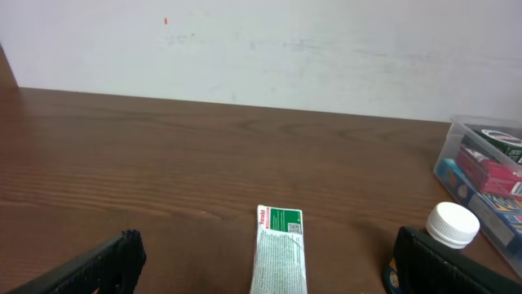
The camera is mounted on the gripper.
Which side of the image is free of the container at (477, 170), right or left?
left
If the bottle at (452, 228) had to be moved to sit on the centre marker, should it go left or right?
left
